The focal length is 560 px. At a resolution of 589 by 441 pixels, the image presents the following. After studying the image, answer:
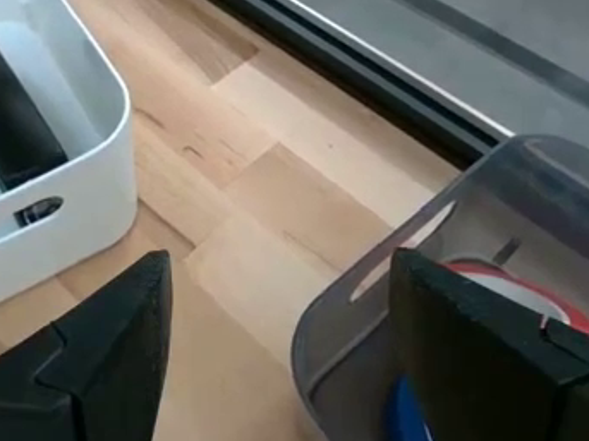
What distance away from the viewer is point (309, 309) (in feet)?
0.56

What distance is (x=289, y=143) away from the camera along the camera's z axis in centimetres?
30.1

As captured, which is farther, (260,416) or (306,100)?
(306,100)

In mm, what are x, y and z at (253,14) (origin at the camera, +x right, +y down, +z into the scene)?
(-26, -127, 335)

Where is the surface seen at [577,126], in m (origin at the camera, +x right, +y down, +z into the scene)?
(0.725, -0.246, 1.502)

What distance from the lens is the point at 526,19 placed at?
169.6 centimetres

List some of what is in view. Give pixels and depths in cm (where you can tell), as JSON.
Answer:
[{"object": "stapler", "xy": [2, 110], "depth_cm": 25.0}, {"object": "clear tub", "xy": [586, 206]}, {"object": "tape rolls", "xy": [514, 289]}, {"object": "white bin", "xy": [64, 26]}]

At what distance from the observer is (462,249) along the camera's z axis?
277 mm

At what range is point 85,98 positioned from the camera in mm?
281

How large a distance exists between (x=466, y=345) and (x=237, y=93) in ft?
0.84

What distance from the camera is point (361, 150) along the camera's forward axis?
0.30 metres

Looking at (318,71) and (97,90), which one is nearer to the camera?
(97,90)

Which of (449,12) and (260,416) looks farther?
(449,12)

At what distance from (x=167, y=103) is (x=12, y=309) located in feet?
0.45

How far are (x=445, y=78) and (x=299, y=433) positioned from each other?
4.800 ft

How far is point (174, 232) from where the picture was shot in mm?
269

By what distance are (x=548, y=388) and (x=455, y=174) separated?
0.800 feet

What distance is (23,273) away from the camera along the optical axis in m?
0.23
